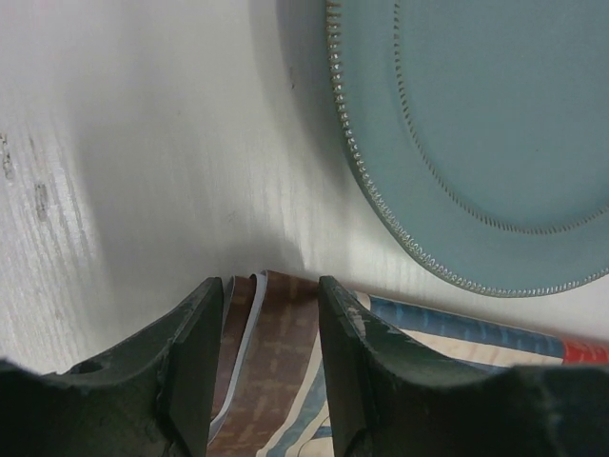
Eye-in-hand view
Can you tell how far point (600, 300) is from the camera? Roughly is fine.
24 centimetres
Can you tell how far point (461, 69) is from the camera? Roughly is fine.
16 centimetres
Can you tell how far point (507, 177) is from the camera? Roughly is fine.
18 centimetres
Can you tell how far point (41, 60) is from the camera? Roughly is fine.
11 centimetres
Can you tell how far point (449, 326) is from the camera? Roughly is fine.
19 centimetres
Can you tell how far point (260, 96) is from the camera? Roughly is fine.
14 centimetres
